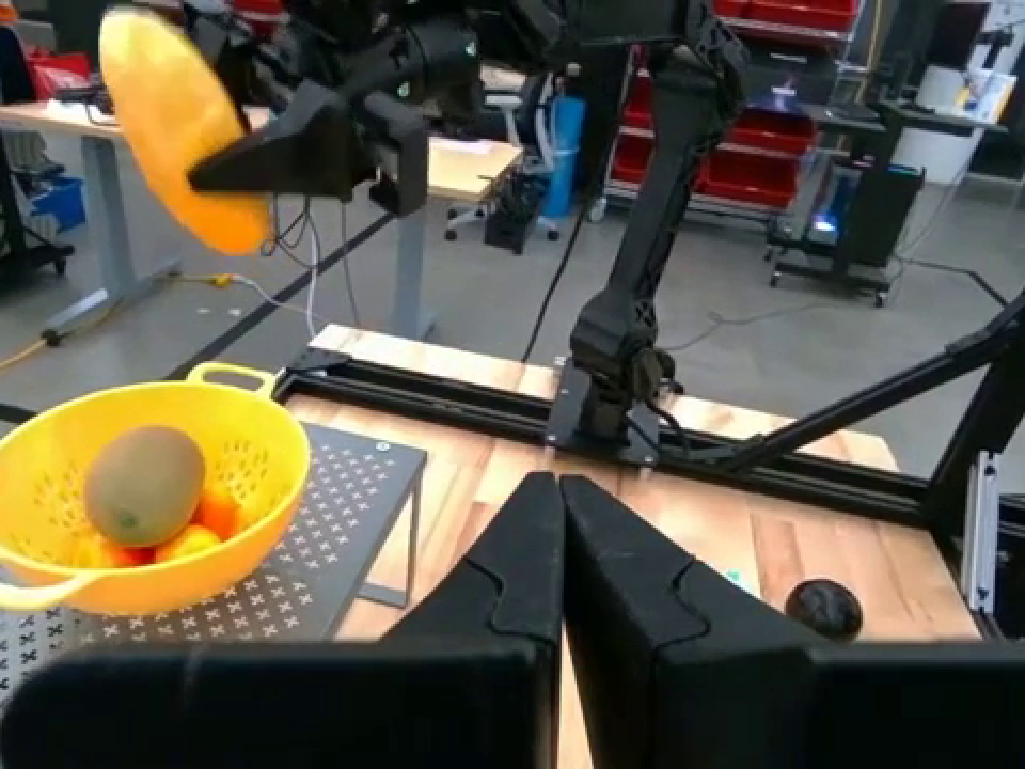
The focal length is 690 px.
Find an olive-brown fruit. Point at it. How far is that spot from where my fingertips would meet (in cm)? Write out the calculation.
Where the fingertips would meet: at (561, 511), depth: about 11.0 cm
Olive-brown fruit: at (146, 473), depth: about 31.6 cm
Ahead = object depth - fingertip depth = 31.6 - 11.0 = 20.6 cm
Right of the fingertips: about -17.1 cm
Down from the fingertips: about 1.9 cm
Total distance = sqrt(ahead^2 + right^2 + down^2) = sqrt(20.6^2 + (-17.1)^2 + 1.9^2) = 26.8 cm
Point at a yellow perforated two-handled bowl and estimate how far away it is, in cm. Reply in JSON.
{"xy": [24, 498], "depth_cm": 33.9}
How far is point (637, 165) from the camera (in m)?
4.412
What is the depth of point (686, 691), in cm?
5.3
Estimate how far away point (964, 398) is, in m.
2.878
